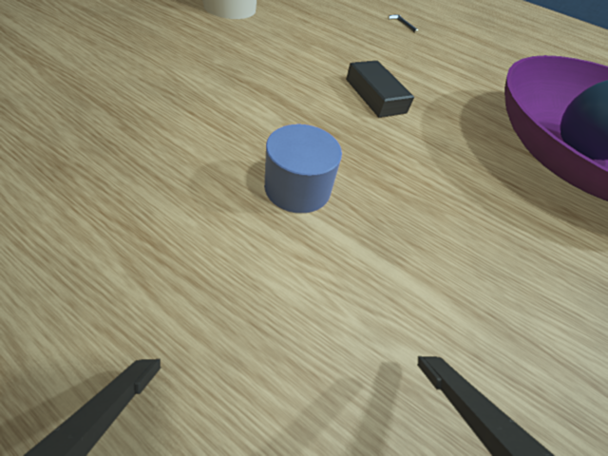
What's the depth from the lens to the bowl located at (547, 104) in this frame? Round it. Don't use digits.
twenty-eight centimetres
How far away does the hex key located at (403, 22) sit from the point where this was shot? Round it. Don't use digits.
thirty-seven centimetres
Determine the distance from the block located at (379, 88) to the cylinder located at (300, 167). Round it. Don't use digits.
thirteen centimetres
